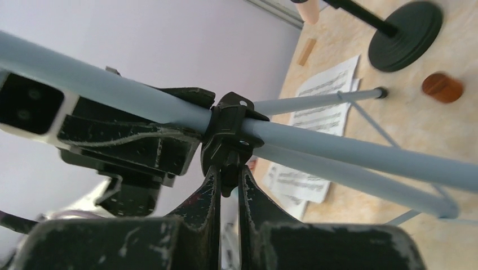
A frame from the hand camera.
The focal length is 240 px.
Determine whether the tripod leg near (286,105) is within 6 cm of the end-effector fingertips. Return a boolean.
False
